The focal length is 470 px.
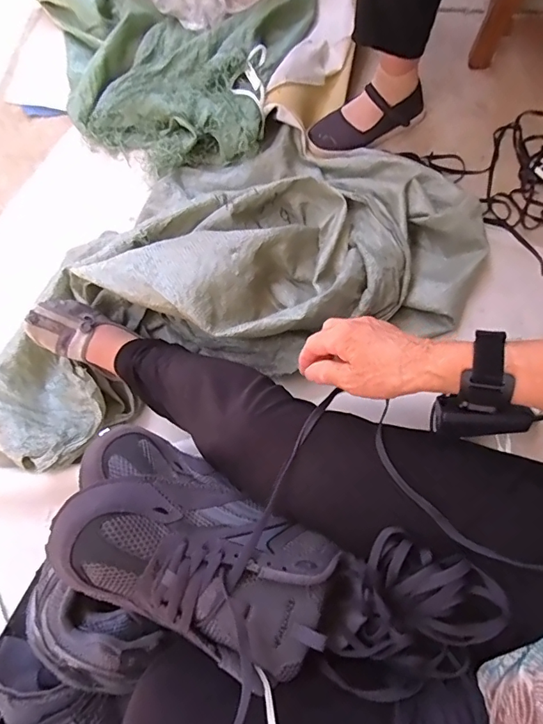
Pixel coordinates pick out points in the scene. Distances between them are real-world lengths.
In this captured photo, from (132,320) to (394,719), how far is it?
63.7 cm

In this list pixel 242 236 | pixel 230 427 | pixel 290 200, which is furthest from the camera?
pixel 290 200

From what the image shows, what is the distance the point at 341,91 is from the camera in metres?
0.957

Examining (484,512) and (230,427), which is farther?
(230,427)

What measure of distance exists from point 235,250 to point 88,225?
0.415 m

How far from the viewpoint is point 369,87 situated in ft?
2.851

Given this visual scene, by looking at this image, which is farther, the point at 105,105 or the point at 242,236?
the point at 105,105

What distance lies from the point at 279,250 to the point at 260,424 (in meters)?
0.387

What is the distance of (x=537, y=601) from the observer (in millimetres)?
317

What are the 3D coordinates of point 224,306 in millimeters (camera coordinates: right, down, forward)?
(-68, -80, 684)

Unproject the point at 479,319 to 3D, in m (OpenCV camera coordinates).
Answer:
(0.366, -0.075, 0.807)

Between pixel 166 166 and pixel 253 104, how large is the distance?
0.644 feet

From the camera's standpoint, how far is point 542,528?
0.339m

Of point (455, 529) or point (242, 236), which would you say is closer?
point (455, 529)

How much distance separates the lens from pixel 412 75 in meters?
0.840

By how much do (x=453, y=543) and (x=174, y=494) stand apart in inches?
8.75

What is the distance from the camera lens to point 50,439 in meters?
0.686

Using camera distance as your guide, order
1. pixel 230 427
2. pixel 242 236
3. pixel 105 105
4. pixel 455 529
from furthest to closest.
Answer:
pixel 105 105
pixel 242 236
pixel 230 427
pixel 455 529

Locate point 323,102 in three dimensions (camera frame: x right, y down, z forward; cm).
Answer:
(10.6, -52.4, 95.0)

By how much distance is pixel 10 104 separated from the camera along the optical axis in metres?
1.062

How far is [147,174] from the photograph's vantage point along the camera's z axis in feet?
3.020

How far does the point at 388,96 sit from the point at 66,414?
799 mm

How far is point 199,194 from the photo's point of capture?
874mm
